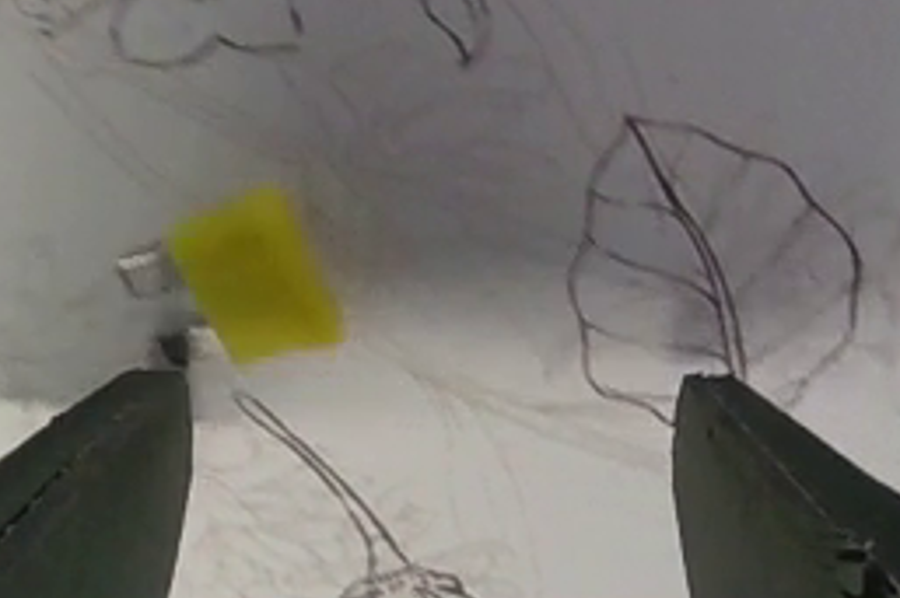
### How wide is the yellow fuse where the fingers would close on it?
0.5 in

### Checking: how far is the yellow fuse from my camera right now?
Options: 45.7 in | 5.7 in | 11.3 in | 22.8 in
5.7 in

